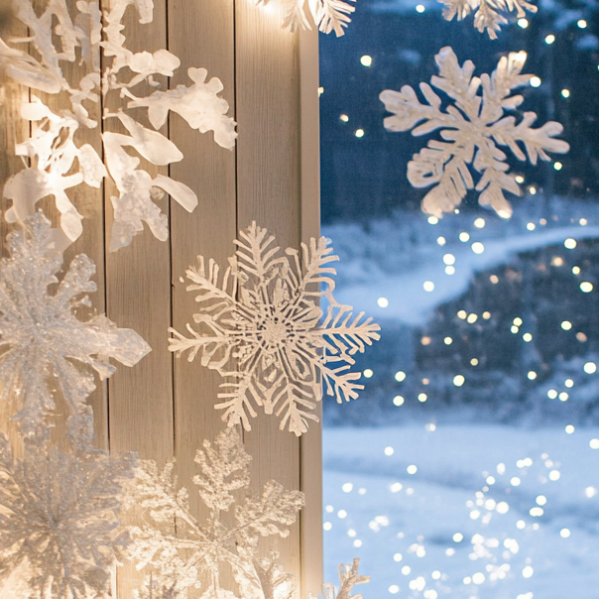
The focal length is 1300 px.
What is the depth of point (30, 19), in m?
0.979
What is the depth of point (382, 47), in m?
1.143
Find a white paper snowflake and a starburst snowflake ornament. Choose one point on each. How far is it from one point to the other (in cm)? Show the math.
White paper snowflake: at (98, 98), depth ≈ 103.0 cm
Starburst snowflake ornament: at (274, 332), depth ≈ 109.3 cm
Gap across the image ≈ 22.7 cm
Depth gap = 109.3 − 103.0 = 6.3 cm
Straight-line distance = √(gap across the image² + depth gap²) = √(22.7² + 6.3²) = 23.6 cm
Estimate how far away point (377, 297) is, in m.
1.171
